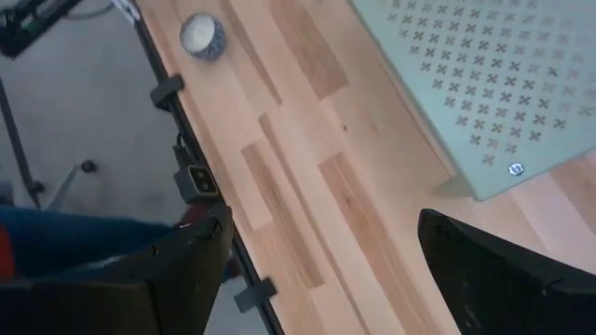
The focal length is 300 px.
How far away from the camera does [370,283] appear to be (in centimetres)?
36.9

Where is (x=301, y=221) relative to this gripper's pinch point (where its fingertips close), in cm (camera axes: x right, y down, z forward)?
(-0.7, 5.0, 29.1)

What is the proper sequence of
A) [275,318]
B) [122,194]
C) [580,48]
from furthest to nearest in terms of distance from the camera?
[122,194]
[275,318]
[580,48]

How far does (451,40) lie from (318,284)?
12.14 inches

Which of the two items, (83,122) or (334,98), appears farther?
(83,122)

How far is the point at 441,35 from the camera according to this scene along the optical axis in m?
0.218

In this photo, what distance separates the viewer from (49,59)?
73.49 inches

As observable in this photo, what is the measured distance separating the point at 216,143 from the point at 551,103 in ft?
1.251

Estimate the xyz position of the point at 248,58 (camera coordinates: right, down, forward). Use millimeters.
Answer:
(-74, -163, 440)

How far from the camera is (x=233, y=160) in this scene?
0.436 m

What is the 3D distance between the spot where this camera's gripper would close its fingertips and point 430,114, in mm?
149

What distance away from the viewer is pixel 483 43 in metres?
0.210

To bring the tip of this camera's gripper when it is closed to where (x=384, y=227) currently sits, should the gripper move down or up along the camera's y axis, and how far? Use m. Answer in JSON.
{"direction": "down", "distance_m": 0.053}

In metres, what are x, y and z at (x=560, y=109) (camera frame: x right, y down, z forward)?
(0.170, -0.039, 0.194)

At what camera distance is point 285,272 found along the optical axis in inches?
15.83

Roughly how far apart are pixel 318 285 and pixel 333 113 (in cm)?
22.5

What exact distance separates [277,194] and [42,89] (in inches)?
86.82

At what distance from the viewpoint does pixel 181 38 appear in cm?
43.7

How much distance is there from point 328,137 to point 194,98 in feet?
0.725

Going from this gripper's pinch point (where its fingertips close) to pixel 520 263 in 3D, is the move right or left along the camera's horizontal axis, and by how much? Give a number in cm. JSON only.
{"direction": "right", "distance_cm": 3.8}

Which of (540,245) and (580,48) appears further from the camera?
(540,245)

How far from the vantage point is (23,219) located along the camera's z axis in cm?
72.8

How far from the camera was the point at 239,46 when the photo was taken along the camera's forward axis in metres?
0.445

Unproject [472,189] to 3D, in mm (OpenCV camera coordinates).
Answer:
(120, 14, 206)

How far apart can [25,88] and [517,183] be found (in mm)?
2610

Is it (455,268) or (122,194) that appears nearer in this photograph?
(455,268)

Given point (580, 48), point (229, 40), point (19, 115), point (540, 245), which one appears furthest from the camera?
point (19, 115)
